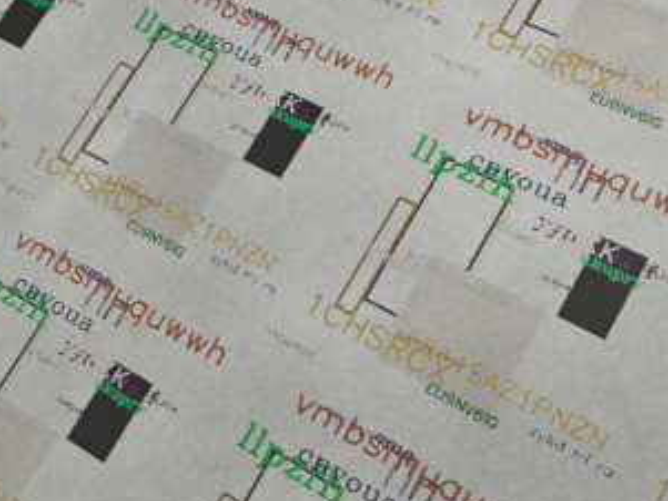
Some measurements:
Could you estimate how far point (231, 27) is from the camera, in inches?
7.3 inches

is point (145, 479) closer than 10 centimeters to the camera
nope

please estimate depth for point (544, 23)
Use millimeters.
183 millimeters

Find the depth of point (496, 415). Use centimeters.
16.4 centimeters

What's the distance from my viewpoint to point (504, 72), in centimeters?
18.0 centimeters

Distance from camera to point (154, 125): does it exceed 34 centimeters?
nope

